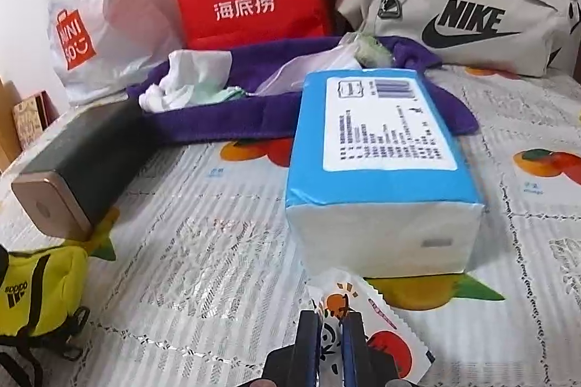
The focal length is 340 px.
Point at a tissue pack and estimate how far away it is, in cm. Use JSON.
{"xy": [383, 199], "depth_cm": 14.0}
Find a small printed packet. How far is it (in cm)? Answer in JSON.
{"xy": [333, 291], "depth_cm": 14.0}
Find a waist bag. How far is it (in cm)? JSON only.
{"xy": [475, 12], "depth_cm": 35.1}
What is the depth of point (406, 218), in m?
0.146
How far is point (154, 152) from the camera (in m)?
0.298
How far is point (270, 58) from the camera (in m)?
0.418
